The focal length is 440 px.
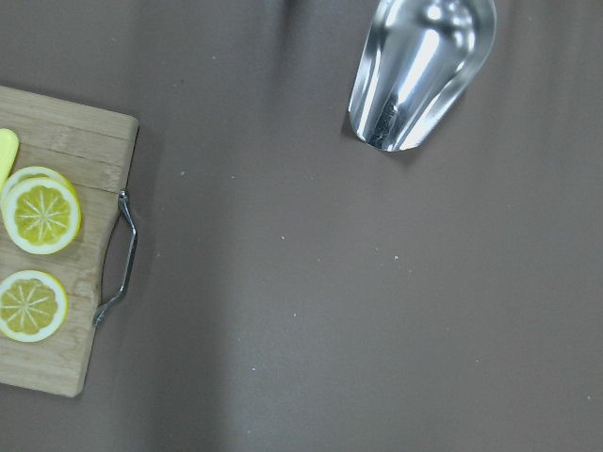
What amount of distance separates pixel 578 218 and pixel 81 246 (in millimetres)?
436

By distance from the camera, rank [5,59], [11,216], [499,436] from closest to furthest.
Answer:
[11,216], [5,59], [499,436]

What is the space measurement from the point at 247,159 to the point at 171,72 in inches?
3.89

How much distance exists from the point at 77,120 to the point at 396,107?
262 millimetres

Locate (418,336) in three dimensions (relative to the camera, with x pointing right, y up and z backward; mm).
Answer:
(104, -101, -392)

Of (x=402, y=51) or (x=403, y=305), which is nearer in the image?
(x=402, y=51)

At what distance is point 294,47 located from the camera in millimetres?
379

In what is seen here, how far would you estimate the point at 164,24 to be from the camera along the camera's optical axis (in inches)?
14.67

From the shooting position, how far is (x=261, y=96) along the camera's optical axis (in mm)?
379

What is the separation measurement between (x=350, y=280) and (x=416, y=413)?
0.14m

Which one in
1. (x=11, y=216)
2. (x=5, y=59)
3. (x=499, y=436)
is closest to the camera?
(x=11, y=216)

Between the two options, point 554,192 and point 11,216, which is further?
point 554,192

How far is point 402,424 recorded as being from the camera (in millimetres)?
393

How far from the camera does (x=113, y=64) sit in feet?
1.22

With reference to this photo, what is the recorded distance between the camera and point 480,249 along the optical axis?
0.39 metres

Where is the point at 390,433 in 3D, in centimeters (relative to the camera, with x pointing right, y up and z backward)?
(7.9, -18.9, -39.3)

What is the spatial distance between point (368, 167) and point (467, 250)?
0.12m

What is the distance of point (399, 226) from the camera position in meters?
0.39

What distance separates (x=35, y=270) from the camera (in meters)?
0.35

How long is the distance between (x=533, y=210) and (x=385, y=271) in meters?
0.15

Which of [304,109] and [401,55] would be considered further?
[304,109]

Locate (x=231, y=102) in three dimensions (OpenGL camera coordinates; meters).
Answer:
(-0.062, 0.106, -0.377)

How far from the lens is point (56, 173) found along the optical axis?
34.7 cm
